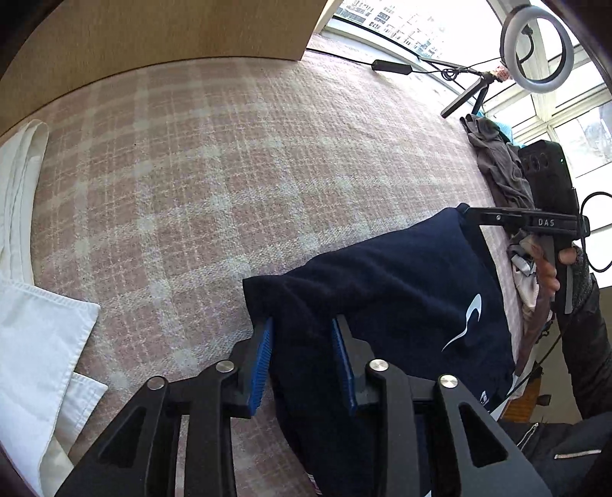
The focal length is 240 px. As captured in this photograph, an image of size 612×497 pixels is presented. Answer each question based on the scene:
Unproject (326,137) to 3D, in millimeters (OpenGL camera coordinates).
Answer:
(18, 97, -170)

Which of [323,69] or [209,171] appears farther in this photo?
[323,69]

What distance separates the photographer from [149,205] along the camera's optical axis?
10.7 centimetres

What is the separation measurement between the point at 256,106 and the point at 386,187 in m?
0.125

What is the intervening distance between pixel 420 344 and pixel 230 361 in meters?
0.120

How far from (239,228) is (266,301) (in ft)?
0.142

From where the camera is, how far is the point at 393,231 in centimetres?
16.3

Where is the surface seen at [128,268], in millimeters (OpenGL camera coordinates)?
(-90, -5, -97)

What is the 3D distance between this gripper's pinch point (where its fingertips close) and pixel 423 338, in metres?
0.083

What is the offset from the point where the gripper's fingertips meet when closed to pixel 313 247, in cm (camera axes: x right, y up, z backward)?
(0.6, 4.2, -1.4)

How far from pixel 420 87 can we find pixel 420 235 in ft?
1.211

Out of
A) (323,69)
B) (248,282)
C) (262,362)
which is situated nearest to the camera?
(262,362)

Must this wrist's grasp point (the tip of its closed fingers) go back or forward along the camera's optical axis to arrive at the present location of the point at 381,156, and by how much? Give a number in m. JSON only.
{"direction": "forward", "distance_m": 0.064}

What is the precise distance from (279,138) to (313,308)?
11.8cm

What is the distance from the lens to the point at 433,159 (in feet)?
0.797

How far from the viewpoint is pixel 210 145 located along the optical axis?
12.9cm

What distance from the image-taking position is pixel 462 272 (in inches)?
6.48

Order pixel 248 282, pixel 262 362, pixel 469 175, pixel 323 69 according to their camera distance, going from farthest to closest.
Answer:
pixel 469 175 > pixel 323 69 > pixel 248 282 > pixel 262 362

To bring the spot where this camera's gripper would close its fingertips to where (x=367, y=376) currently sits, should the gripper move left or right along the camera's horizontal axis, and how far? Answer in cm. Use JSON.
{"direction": "right", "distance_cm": 2.3}

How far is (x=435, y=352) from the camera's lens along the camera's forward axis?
14.0 cm

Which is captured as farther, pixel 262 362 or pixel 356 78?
pixel 356 78

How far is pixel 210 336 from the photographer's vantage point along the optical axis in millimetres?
109

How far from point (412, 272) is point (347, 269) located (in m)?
0.048

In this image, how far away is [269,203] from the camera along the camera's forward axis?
0.138 metres

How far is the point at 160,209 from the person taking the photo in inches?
4.31

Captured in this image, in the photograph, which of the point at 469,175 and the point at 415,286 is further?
the point at 469,175

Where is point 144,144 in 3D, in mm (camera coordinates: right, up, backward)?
(-100, 72, -109)
